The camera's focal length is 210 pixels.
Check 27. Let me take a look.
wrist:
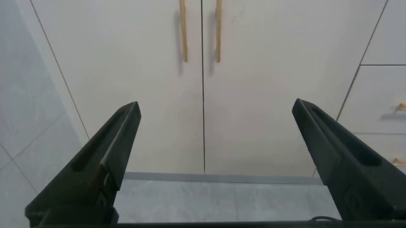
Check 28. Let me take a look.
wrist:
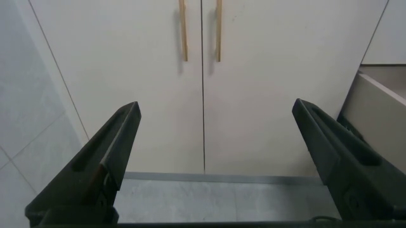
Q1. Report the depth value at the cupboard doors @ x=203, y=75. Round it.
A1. 57 cm.

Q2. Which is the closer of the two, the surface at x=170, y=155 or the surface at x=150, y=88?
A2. The surface at x=150, y=88.

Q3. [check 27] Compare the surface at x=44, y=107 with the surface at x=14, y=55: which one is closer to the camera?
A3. The surface at x=14, y=55.

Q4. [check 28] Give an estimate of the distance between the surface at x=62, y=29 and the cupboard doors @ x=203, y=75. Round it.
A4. 38 cm.

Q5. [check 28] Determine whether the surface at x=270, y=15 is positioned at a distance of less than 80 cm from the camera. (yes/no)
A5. Yes.

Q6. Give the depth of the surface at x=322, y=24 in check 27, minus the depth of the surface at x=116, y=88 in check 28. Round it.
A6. -12 cm.

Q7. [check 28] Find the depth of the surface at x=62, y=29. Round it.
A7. 52 cm.

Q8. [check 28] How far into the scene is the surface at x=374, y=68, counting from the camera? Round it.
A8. 54 cm.

